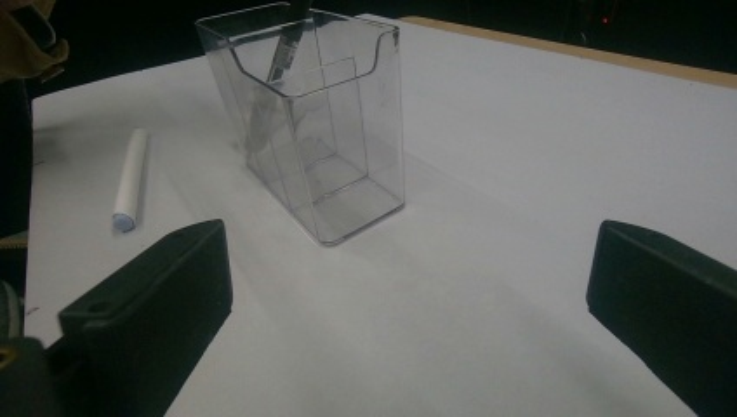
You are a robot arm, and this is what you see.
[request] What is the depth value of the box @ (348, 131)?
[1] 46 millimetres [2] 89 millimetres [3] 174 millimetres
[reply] 3
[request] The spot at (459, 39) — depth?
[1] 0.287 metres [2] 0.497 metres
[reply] 2
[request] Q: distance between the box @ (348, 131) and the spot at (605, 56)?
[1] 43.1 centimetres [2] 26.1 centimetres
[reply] 1
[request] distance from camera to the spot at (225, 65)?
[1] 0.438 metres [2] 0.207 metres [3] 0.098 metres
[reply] 2
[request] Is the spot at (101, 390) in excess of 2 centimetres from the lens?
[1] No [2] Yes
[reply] 2
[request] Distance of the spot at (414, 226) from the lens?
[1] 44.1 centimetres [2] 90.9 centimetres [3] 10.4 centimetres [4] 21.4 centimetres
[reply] 4
